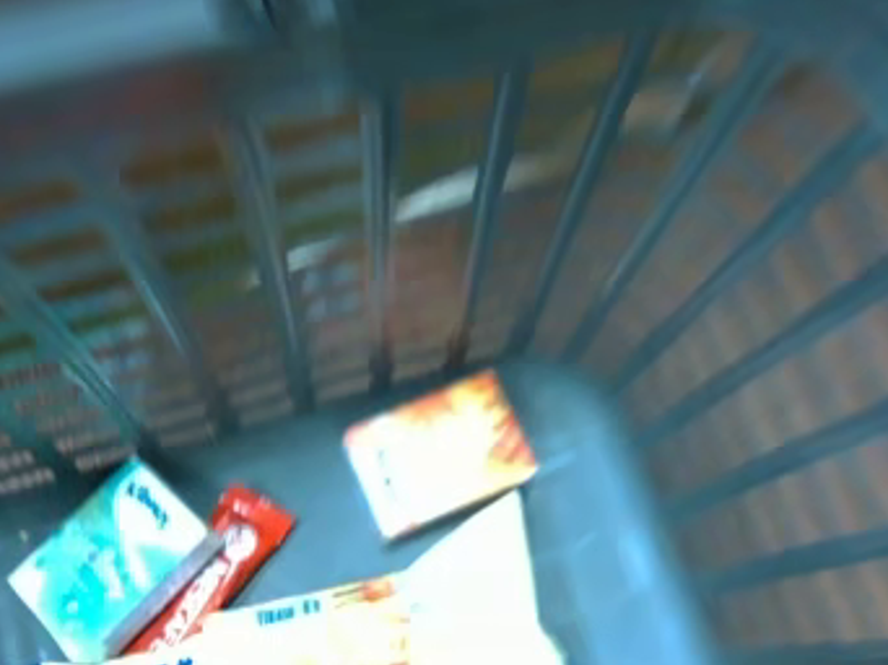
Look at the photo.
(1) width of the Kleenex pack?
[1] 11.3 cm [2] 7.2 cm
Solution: 2
